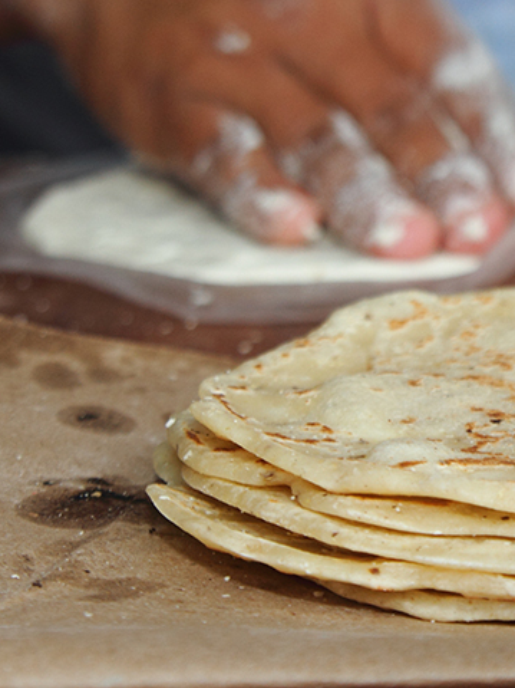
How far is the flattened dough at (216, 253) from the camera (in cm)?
114.2
